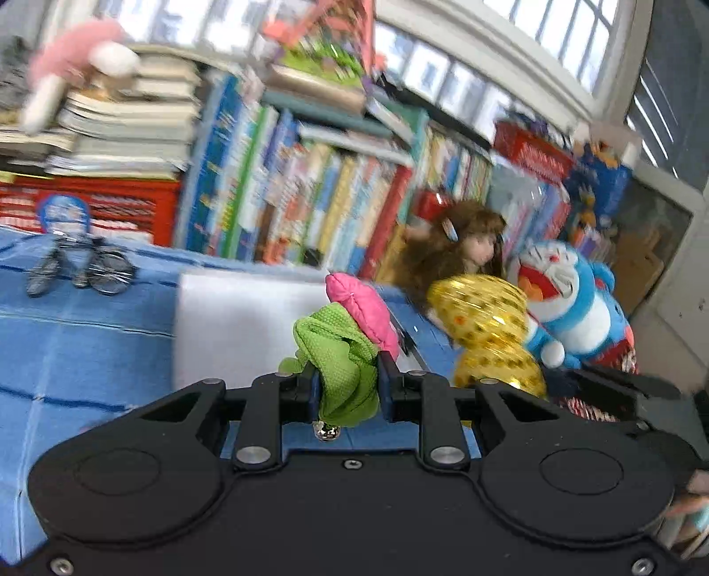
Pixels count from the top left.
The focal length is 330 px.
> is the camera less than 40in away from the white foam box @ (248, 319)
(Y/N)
Y
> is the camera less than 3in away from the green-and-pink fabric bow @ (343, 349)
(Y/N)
N
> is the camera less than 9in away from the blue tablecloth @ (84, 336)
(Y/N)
N
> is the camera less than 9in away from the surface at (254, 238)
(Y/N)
N
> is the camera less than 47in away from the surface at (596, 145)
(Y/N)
Y
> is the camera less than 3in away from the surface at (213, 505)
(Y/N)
Y
